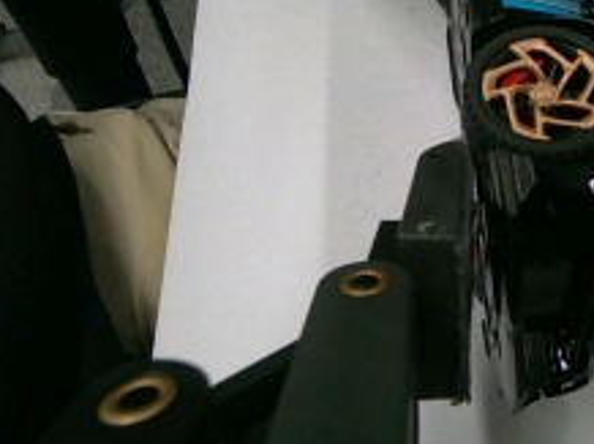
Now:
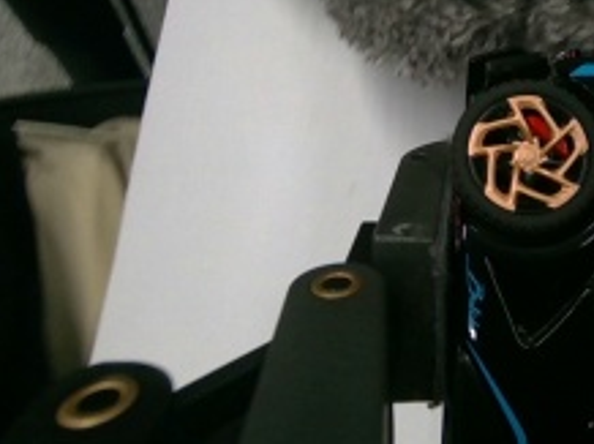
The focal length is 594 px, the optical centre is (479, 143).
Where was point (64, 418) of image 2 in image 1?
on the gripper
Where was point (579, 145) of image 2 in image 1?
moved
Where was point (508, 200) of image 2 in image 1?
moved
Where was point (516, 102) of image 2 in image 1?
moved
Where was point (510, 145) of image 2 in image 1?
moved
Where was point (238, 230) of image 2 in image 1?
[308, 56]
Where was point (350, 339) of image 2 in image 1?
on the gripper
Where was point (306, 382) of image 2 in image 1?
on the gripper
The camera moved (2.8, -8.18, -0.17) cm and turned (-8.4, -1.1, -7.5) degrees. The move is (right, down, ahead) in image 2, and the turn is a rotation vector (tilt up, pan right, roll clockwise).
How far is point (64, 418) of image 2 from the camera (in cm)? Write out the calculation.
Same point in image 1: it moves with the camera, so can't triangulate
Depth by eye ≈ 5.2 cm
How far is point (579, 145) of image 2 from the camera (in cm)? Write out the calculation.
Same point in image 1: it moved, so can't triangulate
Depth by eye ≈ 8.0 cm
